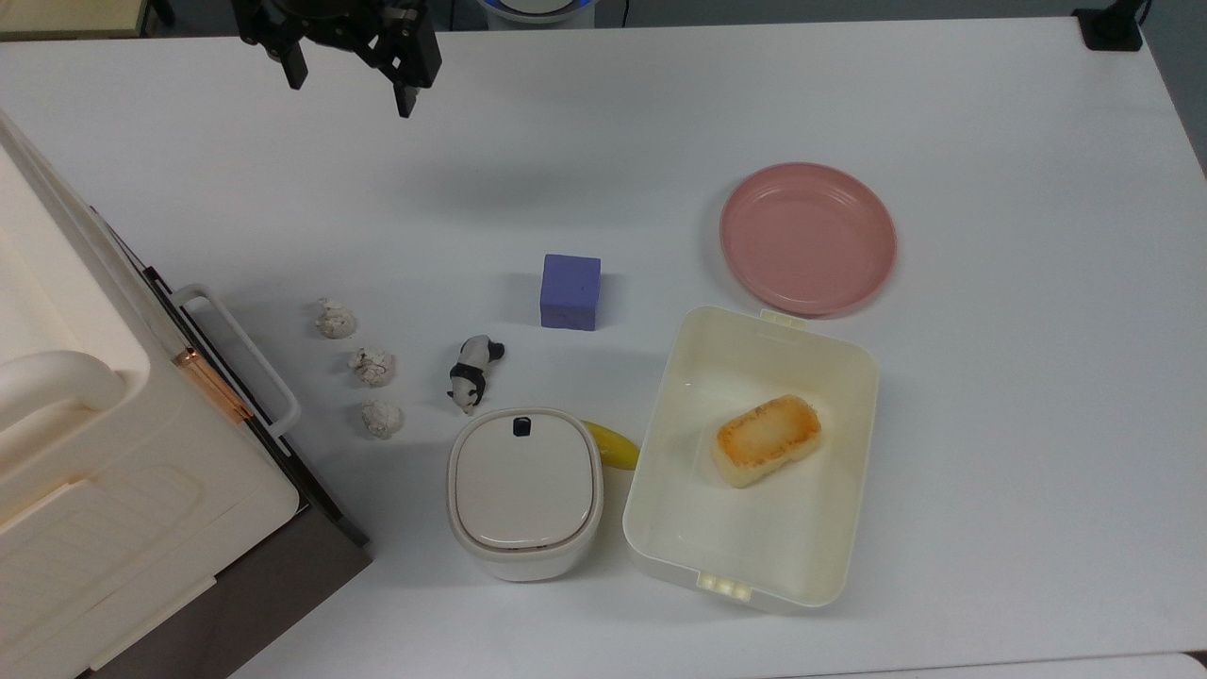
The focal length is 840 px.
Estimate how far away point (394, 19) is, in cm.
59.8
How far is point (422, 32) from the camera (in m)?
0.617
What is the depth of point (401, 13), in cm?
60.0
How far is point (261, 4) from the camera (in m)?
0.632
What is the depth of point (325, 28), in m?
0.615
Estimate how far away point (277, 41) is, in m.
0.640
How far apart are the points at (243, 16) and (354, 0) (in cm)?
11.0
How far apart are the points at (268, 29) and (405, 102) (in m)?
0.114
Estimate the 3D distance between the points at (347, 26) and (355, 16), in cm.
1.3
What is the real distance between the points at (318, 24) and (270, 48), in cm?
6.2
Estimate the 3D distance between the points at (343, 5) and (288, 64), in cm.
11.9
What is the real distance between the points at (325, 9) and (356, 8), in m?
0.030
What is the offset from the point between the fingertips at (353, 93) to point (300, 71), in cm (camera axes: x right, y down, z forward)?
-4.1, -1.6, -0.8
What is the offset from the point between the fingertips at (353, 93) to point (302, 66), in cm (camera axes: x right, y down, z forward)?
-4.0, -2.1, -0.5
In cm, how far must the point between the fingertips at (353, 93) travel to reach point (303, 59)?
4.6
